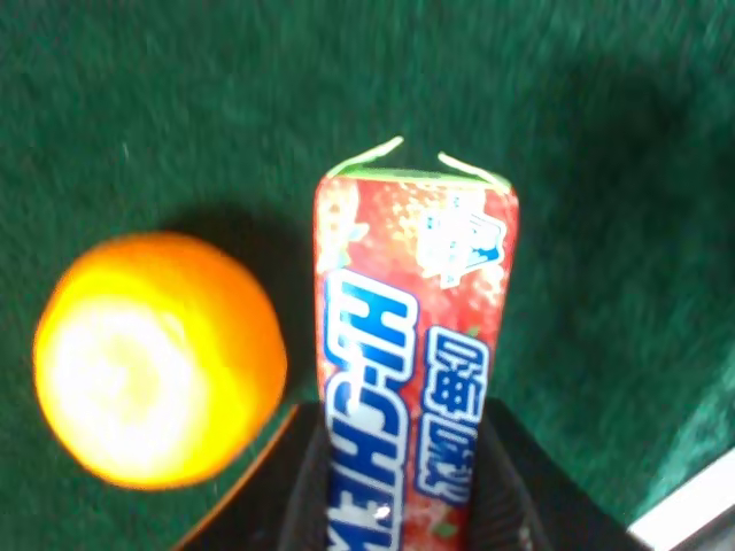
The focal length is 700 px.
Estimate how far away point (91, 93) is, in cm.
24.1
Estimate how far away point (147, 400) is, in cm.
19.4
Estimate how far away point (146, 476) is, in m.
0.203
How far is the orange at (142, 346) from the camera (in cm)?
20.3
